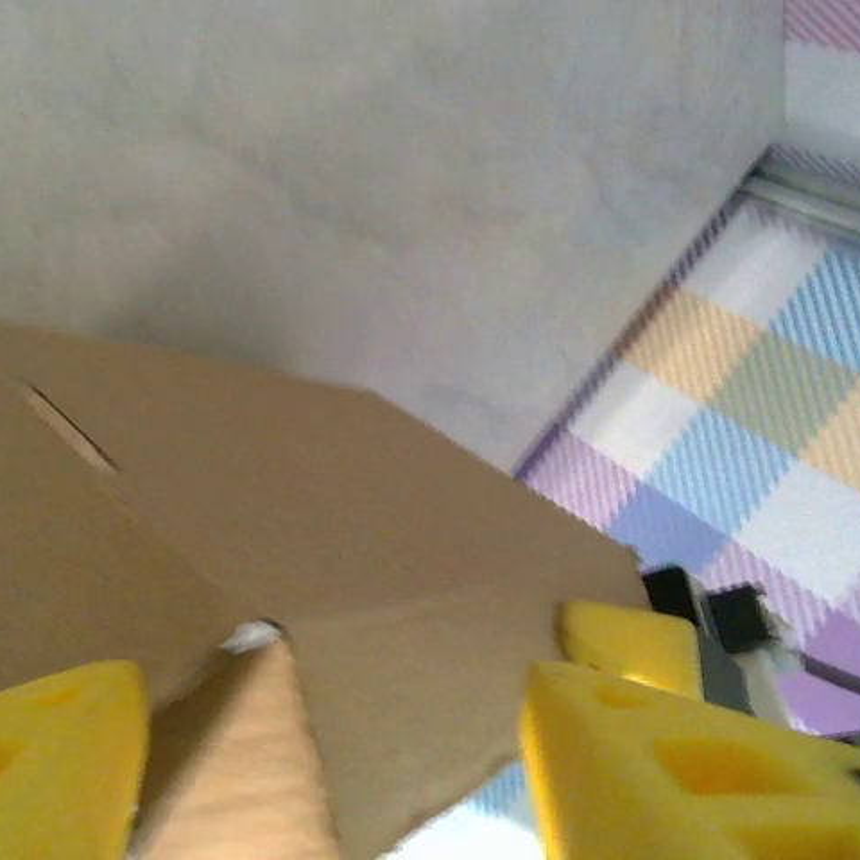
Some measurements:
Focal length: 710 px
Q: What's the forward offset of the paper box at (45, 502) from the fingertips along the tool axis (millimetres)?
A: ~53 millimetres
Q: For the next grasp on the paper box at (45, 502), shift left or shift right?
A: left
